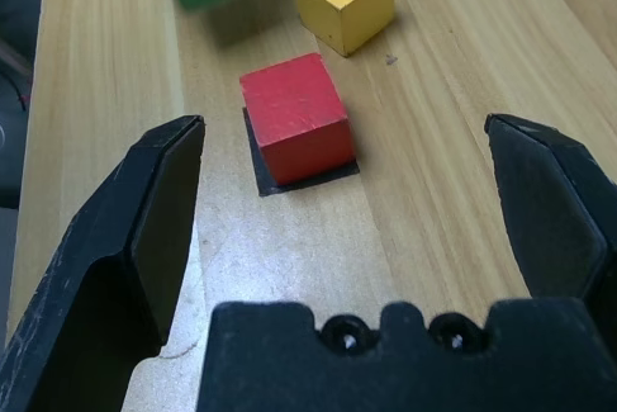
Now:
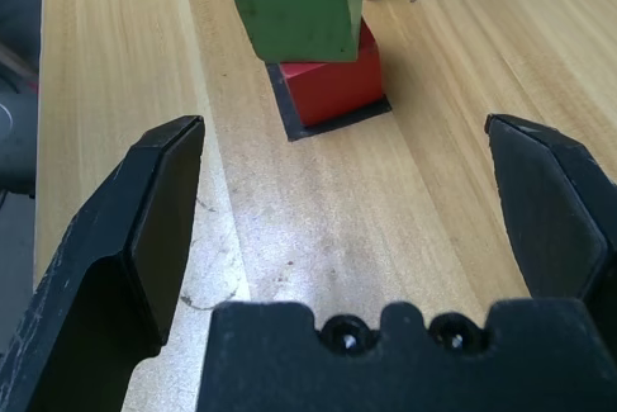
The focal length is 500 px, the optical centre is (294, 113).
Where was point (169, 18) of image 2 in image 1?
[156, 62]
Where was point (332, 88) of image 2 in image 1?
[302, 150]
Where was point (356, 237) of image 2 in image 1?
[314, 297]
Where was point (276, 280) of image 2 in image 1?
hidden
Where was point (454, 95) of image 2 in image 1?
[419, 162]
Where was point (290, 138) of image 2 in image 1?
[261, 193]
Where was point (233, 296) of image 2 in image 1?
[194, 347]
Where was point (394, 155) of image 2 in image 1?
[357, 218]
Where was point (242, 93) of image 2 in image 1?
[220, 144]
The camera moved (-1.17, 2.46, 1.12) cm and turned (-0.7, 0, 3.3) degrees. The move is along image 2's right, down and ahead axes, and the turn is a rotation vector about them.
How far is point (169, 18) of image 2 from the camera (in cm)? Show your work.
Match in image 1: (156, 62)
Lens distortion: small
Without the rotation = (156, 62) rotated by (0.7, 0, -3.3) degrees = (153, 64)
Disparity in y = 64 − 18 = 46 px
Pixels from centre = 64 − 113 = -49 px
Depth = (focal length × move down − pixels from centre × move ahead) ÷ disparity = (500 × 2.46 − (-49) × 1.12) ÷ 46 = (1230 − (-54.88)) ÷ 46 = 1284.88 ÷ 46 = 27.9 cm
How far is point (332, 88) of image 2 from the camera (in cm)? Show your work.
Match in image 1: (302, 150)
Lens distortion: small
Without the rotation = (302, 150) rotated by (0.7, 0, -3.3) degrees = (304, 143)
Disparity in y = 143 − 88 = 55 px
Pixels from centre = 143 − 113 = 30 px
Depth = (focal length × move down − pixels from centre × move ahead) ÷ disparity = (500 × 2.46 − 30 × 1.12) ÷ 55 = (1230 − 33.6) ÷ 55 = 1196.4 ÷ 55 = 21.8 cm
